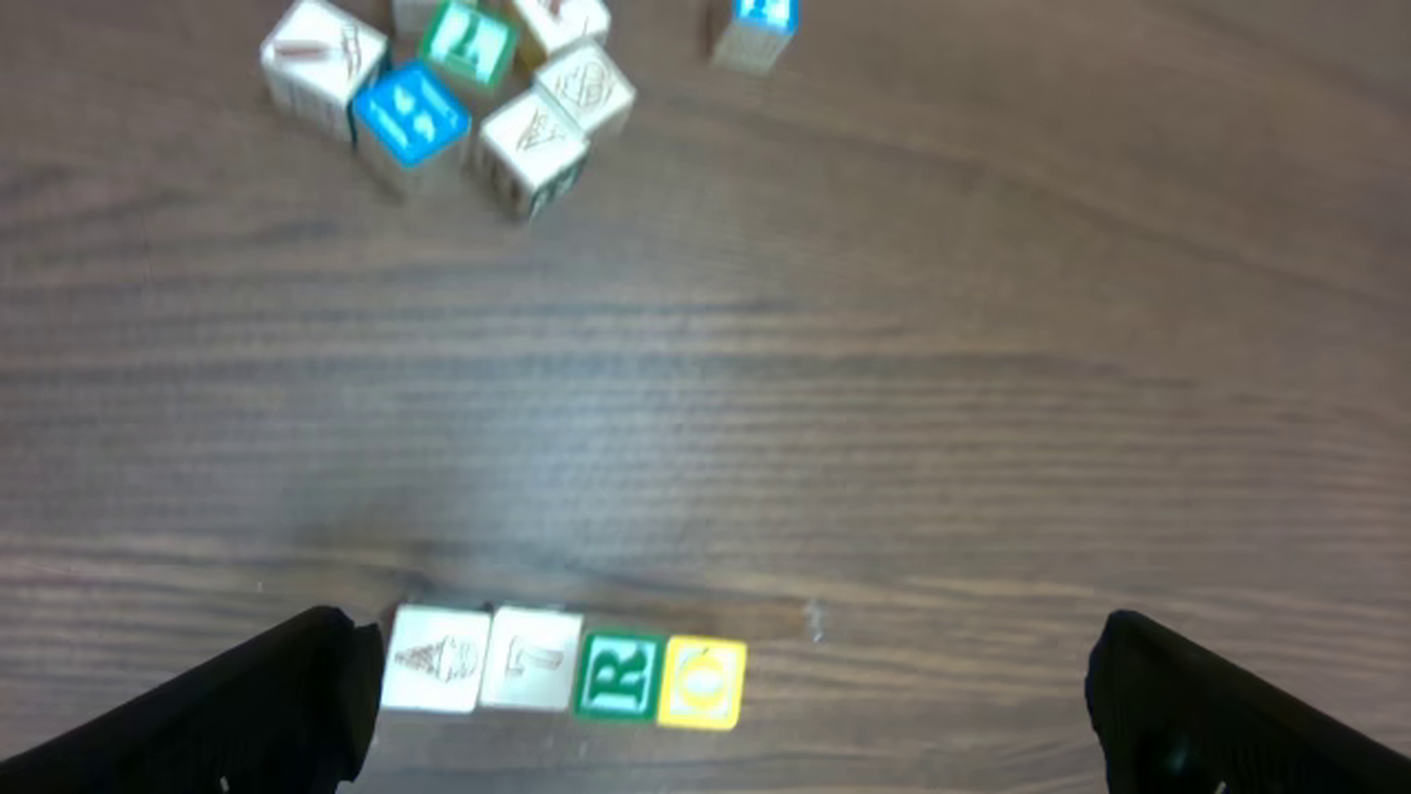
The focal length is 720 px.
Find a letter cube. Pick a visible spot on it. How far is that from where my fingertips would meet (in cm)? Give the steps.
Where the fingertips would meet: at (701, 652), depth: about 9.5 cm
Letter cube: at (532, 144), depth: about 26.7 cm
Forward = object depth - fingertip depth = 26.7 - 9.5 = 17.2 cm
Right of the fingertips: about -6.5 cm
Down from the fingertips: about -12.8 cm
Straight-line distance = sqrt(forward^2 + right^2 + down^2) = sqrt(17.2^2 + (-6.5)^2 + (-12.8)^2) = 22.4 cm
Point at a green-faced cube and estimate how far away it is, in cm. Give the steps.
Pixel: (620, 664)
Edges: (614, 719), (624, 631)
Apparent size = sqrt((624 - 614)^2 + (719 - 631)^2) = 89 px
Actual size: about 2.9 cm
Depth = focal length * actual size / apparent size = 720 * 2.9 / 89 = 23.5 cm
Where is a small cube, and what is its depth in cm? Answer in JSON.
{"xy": [320, 54], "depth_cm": 24.5}
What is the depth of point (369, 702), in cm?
10.0
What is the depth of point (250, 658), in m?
0.076
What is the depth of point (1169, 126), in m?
0.445
